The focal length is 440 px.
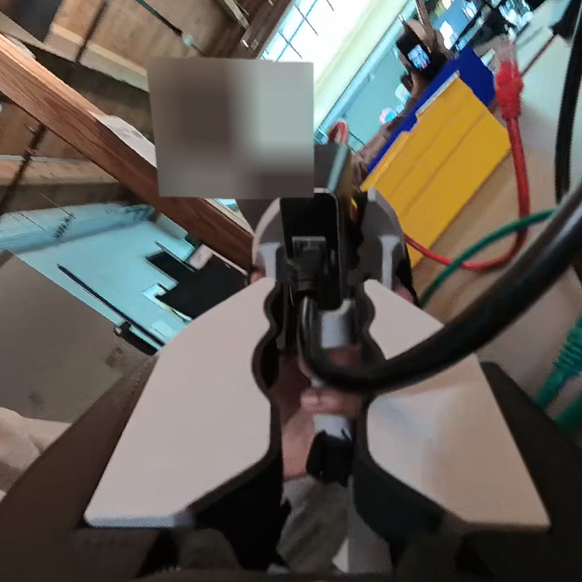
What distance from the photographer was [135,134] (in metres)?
2.19

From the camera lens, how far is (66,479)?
2.77 inches

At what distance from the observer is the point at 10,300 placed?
14.460ft

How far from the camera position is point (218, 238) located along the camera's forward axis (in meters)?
2.07

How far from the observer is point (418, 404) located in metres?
0.08

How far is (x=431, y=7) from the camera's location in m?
4.83

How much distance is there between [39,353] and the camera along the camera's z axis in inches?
171.02

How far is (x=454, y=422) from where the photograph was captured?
0.08 metres
